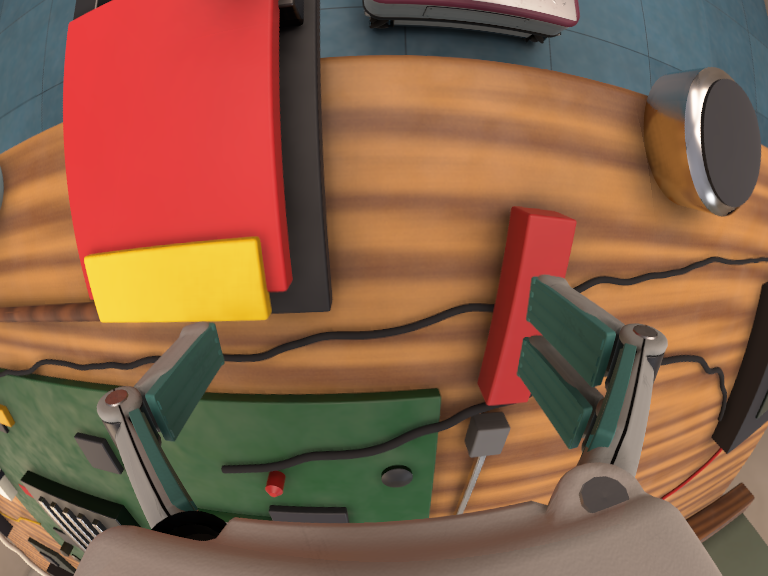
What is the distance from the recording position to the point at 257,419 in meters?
0.253

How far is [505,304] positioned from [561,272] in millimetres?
42

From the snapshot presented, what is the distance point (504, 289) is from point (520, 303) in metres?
0.017

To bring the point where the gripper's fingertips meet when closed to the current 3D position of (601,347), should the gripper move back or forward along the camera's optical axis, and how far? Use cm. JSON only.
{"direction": "back", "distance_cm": 4.8}

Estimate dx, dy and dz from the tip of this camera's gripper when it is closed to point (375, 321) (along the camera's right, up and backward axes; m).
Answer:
(-0.002, -0.005, -0.113)

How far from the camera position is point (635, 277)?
240 mm

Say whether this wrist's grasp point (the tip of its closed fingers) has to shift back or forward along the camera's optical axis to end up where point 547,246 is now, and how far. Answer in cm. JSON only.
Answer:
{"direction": "forward", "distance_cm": 6.2}

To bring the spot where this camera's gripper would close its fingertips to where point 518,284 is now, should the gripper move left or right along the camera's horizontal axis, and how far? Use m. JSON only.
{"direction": "right", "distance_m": 0.086}

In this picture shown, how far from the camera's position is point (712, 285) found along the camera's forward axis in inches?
9.99

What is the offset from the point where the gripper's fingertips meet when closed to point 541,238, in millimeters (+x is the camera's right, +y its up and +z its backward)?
(97, 48, -60)

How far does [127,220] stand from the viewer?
0.467ft

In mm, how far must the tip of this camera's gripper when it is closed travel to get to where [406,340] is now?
123

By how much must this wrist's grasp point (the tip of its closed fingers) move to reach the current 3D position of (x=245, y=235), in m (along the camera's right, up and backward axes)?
(-0.059, 0.043, -0.021)

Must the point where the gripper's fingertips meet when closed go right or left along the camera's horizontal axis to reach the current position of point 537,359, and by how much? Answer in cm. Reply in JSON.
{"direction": "right", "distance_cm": 6.2}

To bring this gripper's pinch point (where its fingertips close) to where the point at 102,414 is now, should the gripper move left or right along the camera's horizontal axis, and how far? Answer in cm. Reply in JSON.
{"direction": "left", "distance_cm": 7.1}

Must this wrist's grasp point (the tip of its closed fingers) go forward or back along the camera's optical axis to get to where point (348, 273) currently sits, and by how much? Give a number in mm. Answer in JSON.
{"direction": "forward", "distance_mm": 100}

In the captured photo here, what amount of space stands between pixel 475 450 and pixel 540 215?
0.646ft

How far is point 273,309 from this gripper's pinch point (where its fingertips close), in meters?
0.102

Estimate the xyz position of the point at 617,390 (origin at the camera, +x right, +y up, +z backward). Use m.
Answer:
(0.047, -0.021, -0.058)

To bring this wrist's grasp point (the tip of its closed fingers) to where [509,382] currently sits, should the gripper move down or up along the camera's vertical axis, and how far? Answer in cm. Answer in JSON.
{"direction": "down", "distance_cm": 4.8}
